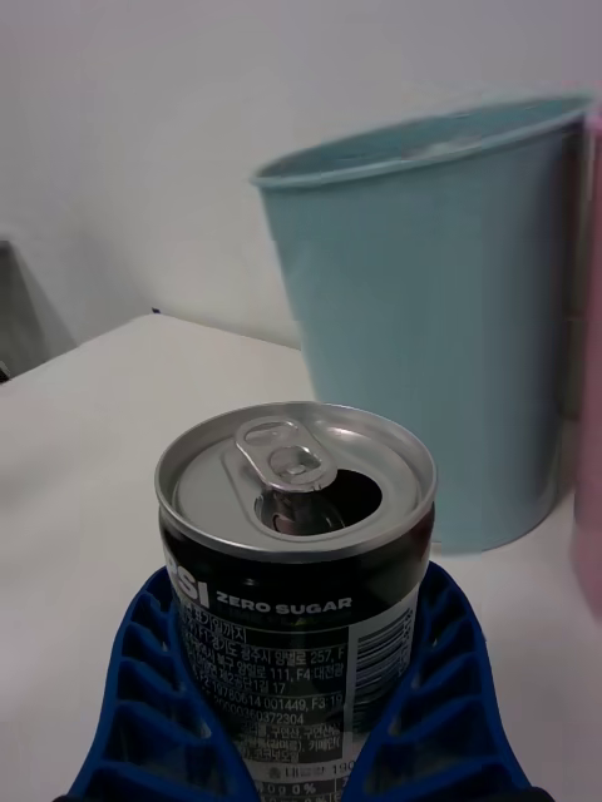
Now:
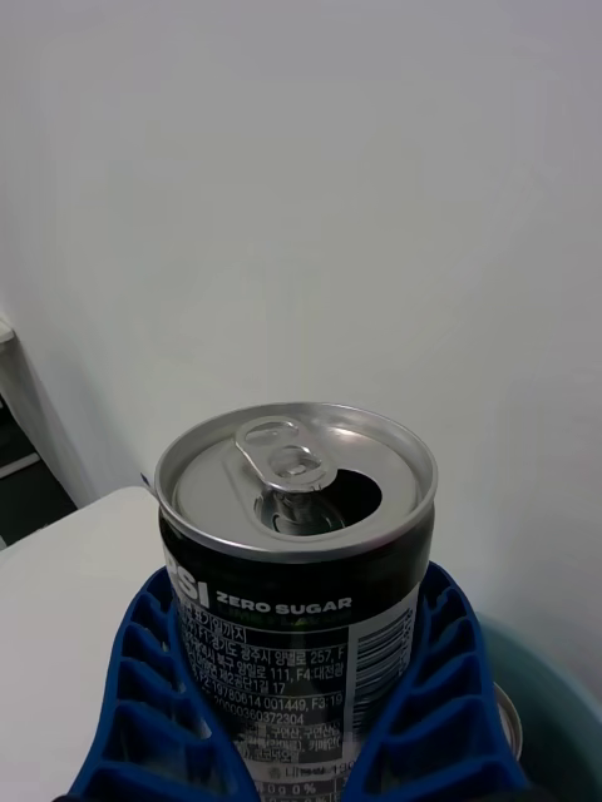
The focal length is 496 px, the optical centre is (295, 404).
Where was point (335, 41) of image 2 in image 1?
out of view
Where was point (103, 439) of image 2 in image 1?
[110, 299]
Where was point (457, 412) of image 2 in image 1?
out of view
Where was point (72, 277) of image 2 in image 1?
[72, 100]
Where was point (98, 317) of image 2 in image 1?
[102, 131]
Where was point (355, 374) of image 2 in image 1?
out of view
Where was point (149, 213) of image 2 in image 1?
out of view
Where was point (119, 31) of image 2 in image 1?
out of view
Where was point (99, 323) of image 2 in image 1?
[104, 138]
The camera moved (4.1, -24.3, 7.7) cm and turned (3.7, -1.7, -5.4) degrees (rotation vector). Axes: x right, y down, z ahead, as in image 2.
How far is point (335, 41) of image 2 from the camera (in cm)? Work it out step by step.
Match in image 1: out of view, so can't triangulate
Depth ≈ 19.5 cm
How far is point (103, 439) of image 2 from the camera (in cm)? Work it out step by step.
Match in image 1: (110, 299)
Lens distortion: small
Corrected for the turn = (110, 299) rotated by (-3.7, 1.7, 5.4) degrees = (138, 317)
Disparity in y = 317 - 439 = -122 px
Pixels from centre = 317 - 404 = -87 px
Depth = (focal length * move down - pixels from centre * move ahead) / disparity = (496 * (-24.3) - (-87) * 7.7) / (-122) = (-12052.8 - (-669.9)) / (-122) = -11382.9 / (-122) = 93.3 cm
